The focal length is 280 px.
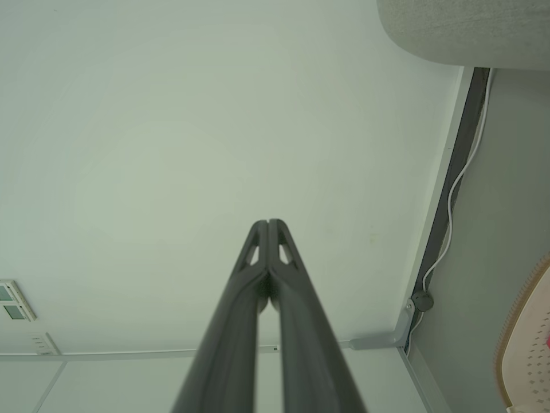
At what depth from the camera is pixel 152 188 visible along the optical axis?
60.5 cm

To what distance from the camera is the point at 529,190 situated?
485 millimetres

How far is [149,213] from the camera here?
0.635 m

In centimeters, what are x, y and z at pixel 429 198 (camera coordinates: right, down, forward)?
(36.1, -2.0, 68.1)

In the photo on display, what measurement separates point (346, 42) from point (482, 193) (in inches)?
15.81

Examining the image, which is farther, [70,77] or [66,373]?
[66,373]

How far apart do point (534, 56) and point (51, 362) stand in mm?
1225

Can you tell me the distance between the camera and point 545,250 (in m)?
0.463

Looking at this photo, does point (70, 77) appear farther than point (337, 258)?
No

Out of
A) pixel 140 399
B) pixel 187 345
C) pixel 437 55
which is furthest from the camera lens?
pixel 187 345

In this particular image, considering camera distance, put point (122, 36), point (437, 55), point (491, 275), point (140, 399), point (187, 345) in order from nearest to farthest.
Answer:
point (437, 55) < point (122, 36) < point (491, 275) < point (140, 399) < point (187, 345)

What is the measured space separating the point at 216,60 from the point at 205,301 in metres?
0.608

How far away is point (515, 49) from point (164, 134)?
0.524 m

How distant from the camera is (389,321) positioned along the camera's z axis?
0.897 m

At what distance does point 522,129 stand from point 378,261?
0.422 m

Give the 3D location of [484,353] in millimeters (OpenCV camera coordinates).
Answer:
(438, 306, 602)

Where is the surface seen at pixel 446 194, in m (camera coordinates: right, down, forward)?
(0.397, -0.027, 0.674)

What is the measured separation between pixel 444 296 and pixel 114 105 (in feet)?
2.826

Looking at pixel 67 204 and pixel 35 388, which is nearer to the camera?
pixel 67 204

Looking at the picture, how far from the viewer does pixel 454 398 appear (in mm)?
704

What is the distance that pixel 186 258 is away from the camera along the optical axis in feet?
2.325

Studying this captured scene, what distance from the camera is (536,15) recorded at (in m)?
0.157

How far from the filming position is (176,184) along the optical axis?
607 mm
